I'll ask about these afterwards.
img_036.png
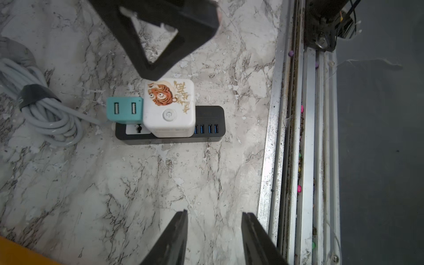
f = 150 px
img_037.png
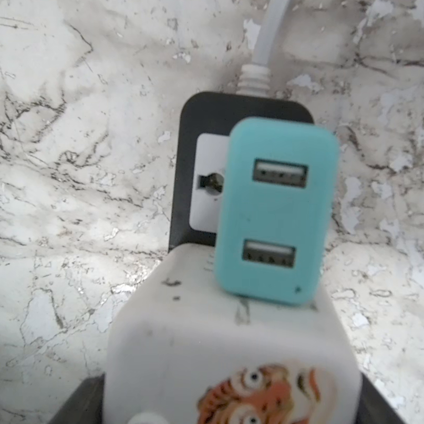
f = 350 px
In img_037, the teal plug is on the right.
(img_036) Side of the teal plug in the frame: left.
